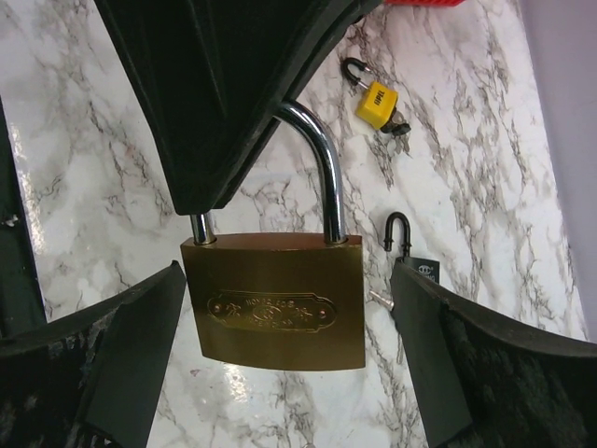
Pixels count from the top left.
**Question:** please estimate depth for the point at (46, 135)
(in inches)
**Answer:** I'd say 12.6in.

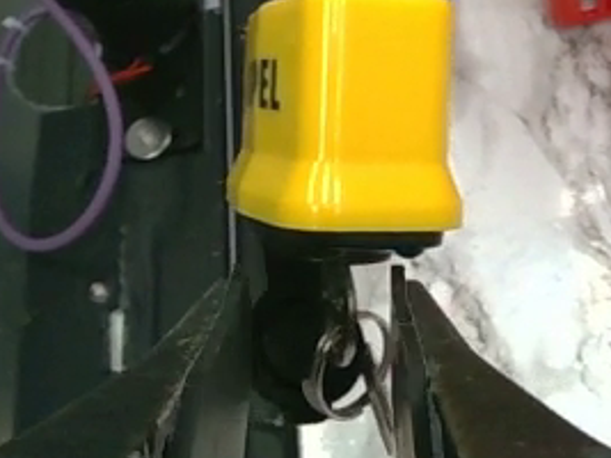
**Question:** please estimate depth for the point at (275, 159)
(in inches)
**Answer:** I'd say 5.1in.

